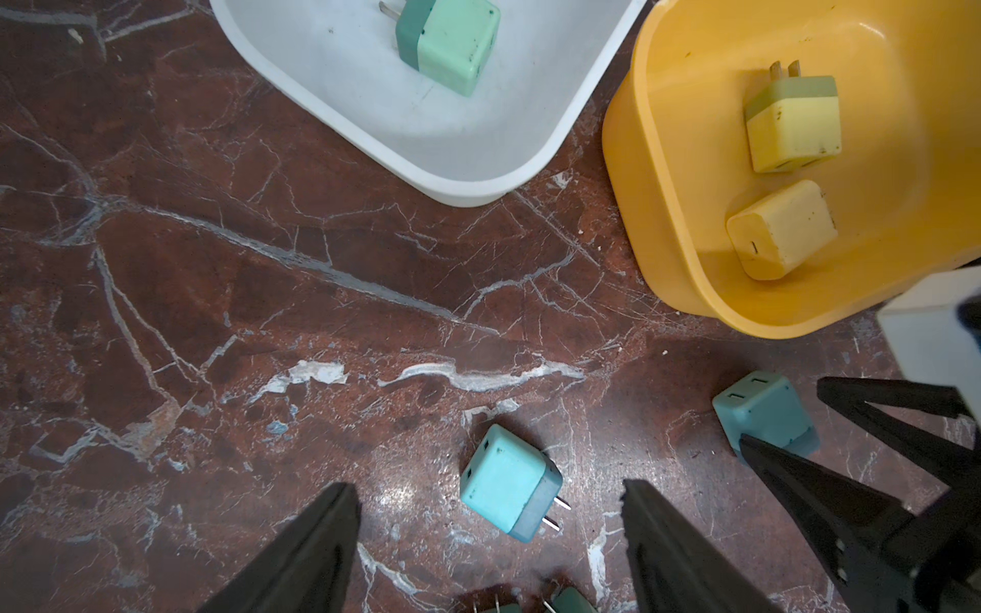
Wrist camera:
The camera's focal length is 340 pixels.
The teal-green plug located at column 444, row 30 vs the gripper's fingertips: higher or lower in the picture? higher
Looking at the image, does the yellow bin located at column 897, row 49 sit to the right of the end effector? yes
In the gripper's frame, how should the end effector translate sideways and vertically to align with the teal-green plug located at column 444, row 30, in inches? 0.9 in left, then 5.0 in up
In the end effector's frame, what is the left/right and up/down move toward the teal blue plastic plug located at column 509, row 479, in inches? 0.4 in right, then 2.9 in down
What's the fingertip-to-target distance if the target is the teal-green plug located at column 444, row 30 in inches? roughly 8.0 in
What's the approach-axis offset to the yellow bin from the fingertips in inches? roughly 8.6 in
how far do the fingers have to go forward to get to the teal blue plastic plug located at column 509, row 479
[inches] roughly 2.5 in
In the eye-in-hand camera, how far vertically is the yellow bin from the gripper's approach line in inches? 5.0 in up
